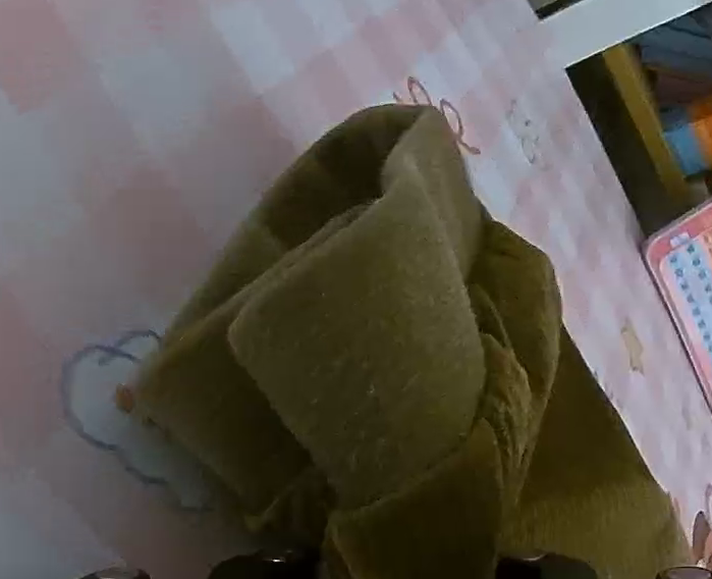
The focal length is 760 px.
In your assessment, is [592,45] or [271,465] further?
[592,45]

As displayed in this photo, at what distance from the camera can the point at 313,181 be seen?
0.15 m

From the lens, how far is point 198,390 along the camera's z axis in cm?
12.7

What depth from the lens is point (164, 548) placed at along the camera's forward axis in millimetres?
138

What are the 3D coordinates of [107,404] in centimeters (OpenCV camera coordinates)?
(-4.8, 2.1, 13.9)

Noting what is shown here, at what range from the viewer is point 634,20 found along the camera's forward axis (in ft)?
1.59

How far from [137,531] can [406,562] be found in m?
0.06

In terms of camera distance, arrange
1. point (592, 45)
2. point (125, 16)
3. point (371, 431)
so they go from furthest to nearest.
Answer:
1. point (592, 45)
2. point (125, 16)
3. point (371, 431)

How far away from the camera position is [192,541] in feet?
0.47

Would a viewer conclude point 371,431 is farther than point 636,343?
No

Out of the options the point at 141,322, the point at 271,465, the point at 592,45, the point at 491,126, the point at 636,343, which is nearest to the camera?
the point at 271,465

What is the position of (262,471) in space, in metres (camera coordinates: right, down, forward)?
(-0.017, 0.031, 0.129)

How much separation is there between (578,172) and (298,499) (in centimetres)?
37.6

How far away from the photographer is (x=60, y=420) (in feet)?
0.43

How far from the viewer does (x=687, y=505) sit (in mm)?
427

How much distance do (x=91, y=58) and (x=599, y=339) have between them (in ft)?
0.98

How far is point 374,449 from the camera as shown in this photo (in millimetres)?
105

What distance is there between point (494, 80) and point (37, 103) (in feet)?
0.92

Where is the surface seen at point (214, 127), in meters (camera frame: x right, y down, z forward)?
(-0.037, -0.042, 0.192)

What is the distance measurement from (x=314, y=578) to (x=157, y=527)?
4.9cm

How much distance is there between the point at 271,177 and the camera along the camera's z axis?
20.4 cm

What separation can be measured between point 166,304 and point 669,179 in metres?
0.49

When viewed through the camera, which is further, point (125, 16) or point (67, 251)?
point (125, 16)
